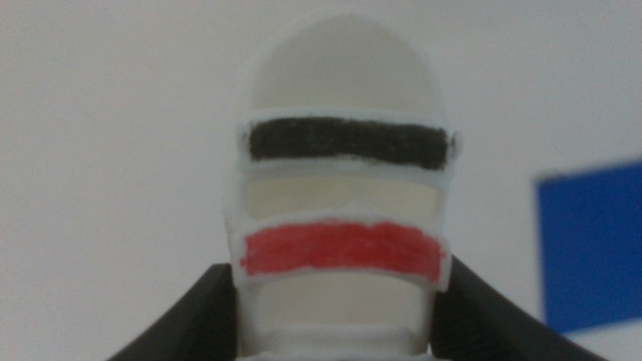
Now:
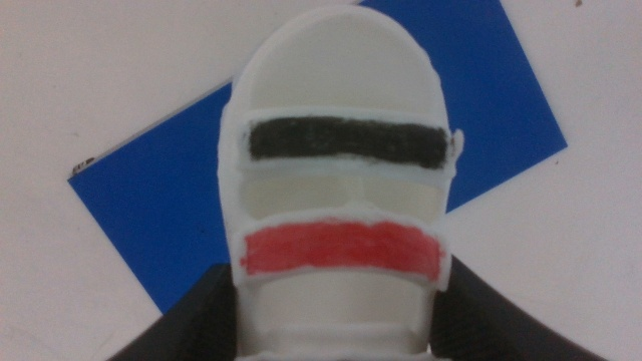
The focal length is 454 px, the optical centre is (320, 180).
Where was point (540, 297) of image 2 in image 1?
out of view
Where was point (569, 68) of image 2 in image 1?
out of view
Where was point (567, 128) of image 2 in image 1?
out of view
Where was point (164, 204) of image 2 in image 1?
[601, 223]
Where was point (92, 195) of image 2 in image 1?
[555, 199]
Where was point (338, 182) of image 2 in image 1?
moved
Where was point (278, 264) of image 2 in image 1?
moved
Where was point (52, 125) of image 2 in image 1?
[559, 139]
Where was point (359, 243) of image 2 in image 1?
moved
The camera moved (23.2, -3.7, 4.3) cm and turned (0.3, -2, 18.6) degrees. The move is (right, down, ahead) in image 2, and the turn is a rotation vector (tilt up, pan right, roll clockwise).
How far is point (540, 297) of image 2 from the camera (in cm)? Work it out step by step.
Match in image 1: out of view, so can't triangulate
Depth ≈ 21.9 cm
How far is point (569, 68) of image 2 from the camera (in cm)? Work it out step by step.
Match in image 1: out of view, so can't triangulate
Depth ≈ 20.1 cm
